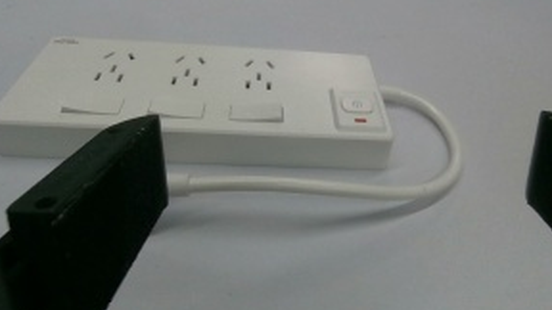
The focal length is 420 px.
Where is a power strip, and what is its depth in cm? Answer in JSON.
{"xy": [265, 108], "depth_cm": 23.5}
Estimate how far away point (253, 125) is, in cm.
22.5
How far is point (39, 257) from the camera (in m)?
0.060
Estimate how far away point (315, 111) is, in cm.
24.0
